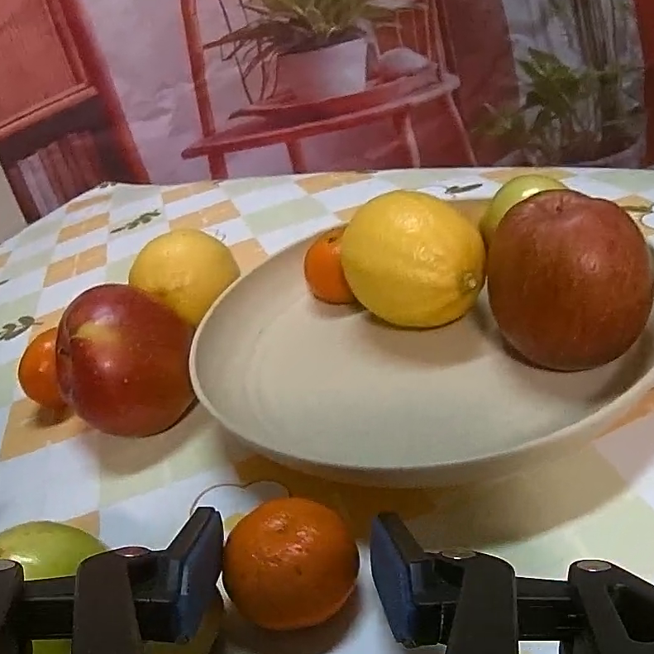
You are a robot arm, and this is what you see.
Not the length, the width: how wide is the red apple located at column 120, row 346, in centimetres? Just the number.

5.4

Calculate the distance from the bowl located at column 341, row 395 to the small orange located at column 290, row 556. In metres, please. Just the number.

0.113

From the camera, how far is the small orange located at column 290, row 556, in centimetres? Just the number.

12.9

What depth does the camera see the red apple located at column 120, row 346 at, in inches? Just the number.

9.0

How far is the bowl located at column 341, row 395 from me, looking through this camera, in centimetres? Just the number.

23.6

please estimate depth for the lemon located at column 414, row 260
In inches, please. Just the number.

8.7

